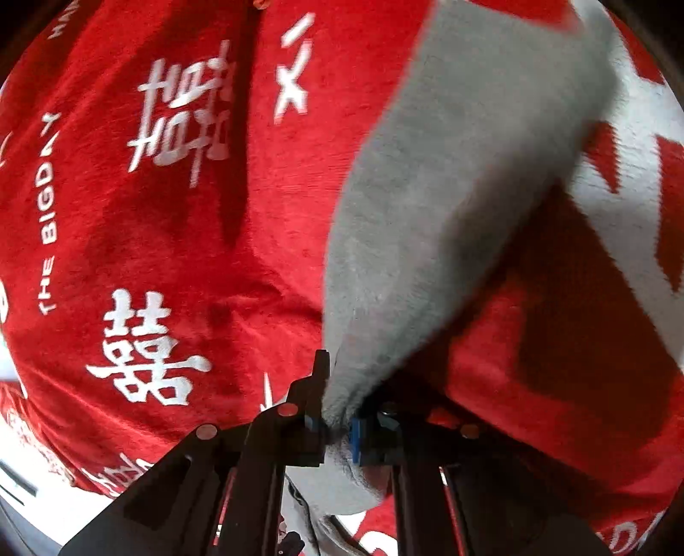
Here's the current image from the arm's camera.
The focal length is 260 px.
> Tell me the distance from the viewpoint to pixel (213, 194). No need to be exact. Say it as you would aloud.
twenty-nine centimetres
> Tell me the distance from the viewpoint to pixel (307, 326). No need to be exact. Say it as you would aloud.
twenty-five centimetres
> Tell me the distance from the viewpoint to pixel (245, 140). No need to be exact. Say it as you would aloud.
twenty-nine centimetres
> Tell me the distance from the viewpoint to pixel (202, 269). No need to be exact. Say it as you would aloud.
thirty-two centimetres
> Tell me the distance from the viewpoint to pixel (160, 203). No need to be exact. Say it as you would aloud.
twenty-six centimetres
